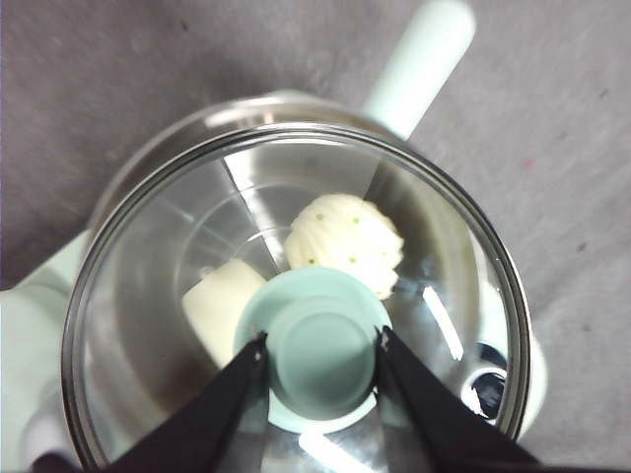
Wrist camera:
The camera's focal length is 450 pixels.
Which is at a greater distance from the camera, point 294,240 or point 397,24?
Answer:
point 397,24
Length of the straight line joining the ridged bun at 344,241 and point 18,303? In meters, please. If something is missing from the image, reply can't see it.
Answer:
~0.161 meters
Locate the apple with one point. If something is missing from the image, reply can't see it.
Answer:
can't see it
Depth comparison between point 194,157 and point 373,371: which is farther?
Answer:
point 194,157
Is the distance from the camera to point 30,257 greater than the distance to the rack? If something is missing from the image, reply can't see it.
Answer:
can't see it
